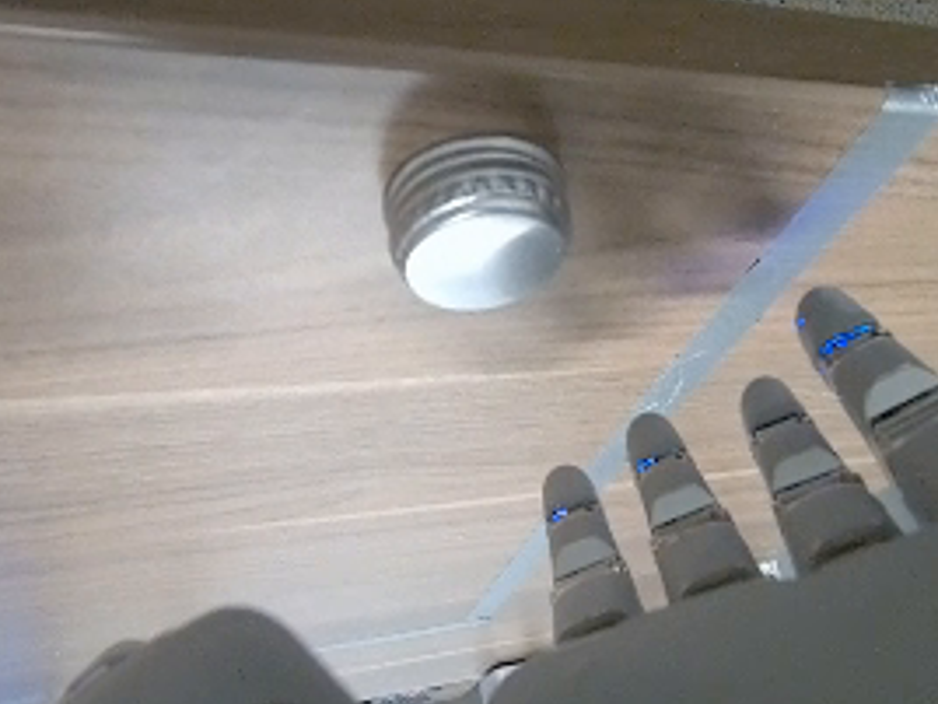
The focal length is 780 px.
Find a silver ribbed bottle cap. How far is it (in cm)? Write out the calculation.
Pixel: (474, 225)
Edge pixels: (389, 240), (564, 208)
Size in the image = √((564 - 389)² + (240 - 208)²) = 178 px
True size ≈ 3.6 cm
Distance from the camera = focal length × true size / size in the image = 780 × 3.6 / 178 = 15.8 cm
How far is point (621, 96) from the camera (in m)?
0.15
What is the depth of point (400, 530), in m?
0.34
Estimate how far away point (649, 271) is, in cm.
20.8
